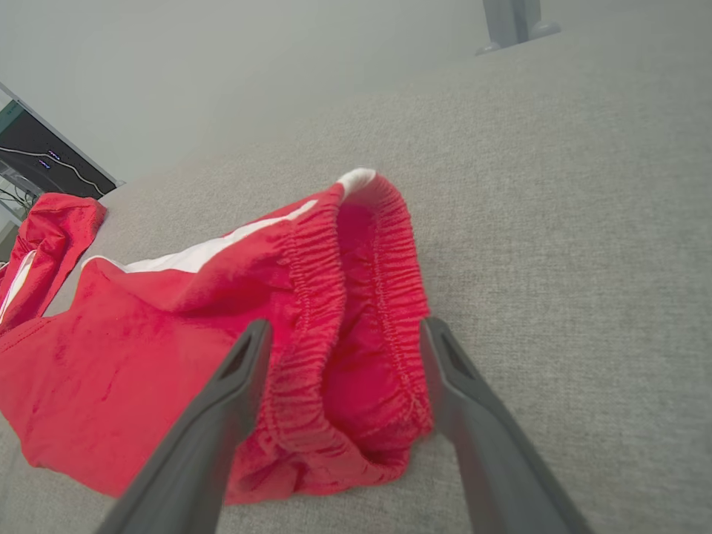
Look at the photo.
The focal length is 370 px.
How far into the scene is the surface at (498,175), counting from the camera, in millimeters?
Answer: Maybe 189 mm.
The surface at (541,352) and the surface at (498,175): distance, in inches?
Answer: Close to 3.9 in.
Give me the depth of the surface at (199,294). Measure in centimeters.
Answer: Roughly 15.4 cm.
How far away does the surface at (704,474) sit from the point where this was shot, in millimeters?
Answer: 95 mm or so.
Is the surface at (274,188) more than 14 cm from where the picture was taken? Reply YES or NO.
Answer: YES
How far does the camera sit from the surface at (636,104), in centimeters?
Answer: It's about 18.4 cm away.
